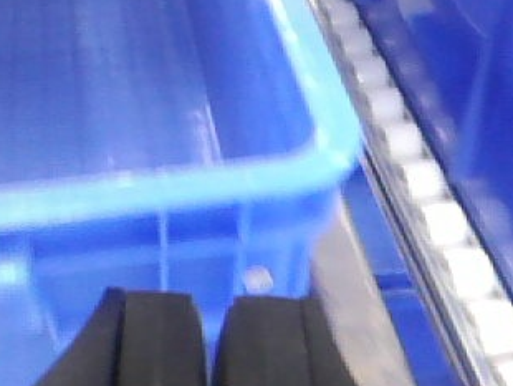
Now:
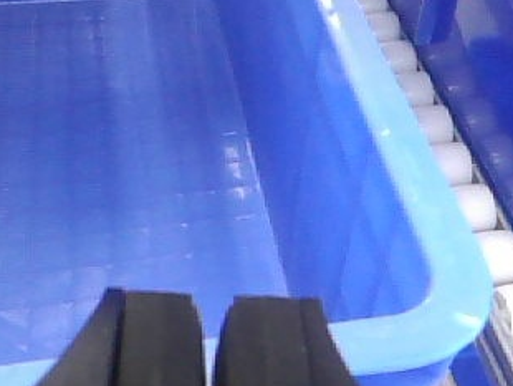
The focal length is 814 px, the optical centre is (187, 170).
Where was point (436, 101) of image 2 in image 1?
[373, 53]
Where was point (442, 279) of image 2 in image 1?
[323, 130]
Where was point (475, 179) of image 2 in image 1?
[406, 117]
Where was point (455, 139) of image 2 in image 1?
[390, 85]
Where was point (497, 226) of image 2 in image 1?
[422, 155]
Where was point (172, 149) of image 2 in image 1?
[136, 94]
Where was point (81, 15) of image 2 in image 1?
out of view
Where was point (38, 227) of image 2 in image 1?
[16, 159]
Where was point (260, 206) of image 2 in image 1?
[213, 139]
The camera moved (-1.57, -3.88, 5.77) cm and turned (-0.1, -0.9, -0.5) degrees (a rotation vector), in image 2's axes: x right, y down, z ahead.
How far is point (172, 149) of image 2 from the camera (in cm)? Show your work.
Same point in image 1: (136, 94)
Lens distortion: small
Corrected for the turn = (136, 94) rotated by (0.1, 0.9, 0.5) degrees = (149, 92)
Parallax in y = 92 - 149 = -57 px
Pixels from centre = 92 - 170 = -78 px
Depth = (focal length × move down - pixels from centre × move ahead) / parallax = (814 × (-3.88) - (-78) × 5.77) / (-57) = (-3158.32 - (-450.06)) / (-57) = -2708.26 / (-57) = 47.5 cm
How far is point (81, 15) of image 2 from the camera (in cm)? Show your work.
Same point in image 1: out of view, so can't triangulate
Depth ≈ 57.0 cm
